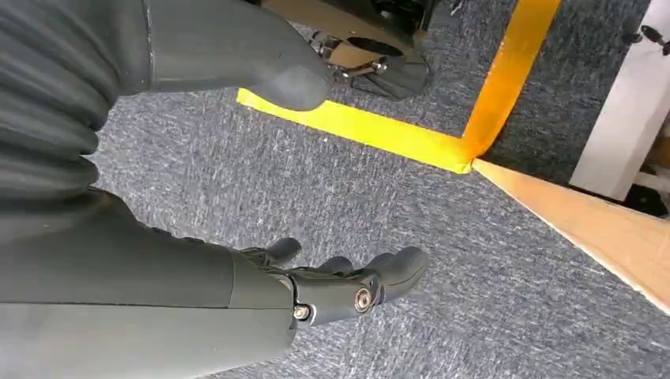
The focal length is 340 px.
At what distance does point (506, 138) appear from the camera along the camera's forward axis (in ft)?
2.168

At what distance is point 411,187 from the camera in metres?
0.729

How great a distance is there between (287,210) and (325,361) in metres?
0.393

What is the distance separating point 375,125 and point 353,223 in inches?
8.82

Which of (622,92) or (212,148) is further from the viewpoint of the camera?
(212,148)

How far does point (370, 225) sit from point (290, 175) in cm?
22.2

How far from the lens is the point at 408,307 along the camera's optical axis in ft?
2.527

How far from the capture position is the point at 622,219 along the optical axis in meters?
0.096

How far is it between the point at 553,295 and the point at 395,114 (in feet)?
1.585

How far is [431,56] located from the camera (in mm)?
678

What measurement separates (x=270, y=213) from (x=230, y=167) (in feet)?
0.510

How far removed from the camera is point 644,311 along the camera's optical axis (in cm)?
63.2

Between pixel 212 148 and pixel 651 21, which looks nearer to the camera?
pixel 651 21

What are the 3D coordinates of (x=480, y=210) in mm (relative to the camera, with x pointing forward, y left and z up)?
(693, -295, -38)

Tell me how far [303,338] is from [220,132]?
1.839 ft

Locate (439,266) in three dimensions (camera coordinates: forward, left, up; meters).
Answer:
(0.735, -0.224, -0.161)

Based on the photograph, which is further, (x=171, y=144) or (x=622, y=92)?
(x=171, y=144)

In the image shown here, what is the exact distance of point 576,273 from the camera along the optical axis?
0.656m

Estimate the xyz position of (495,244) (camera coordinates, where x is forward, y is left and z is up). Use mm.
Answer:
(693, -326, -107)

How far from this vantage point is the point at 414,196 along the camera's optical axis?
72.9 cm

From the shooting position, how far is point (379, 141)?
73.5 cm
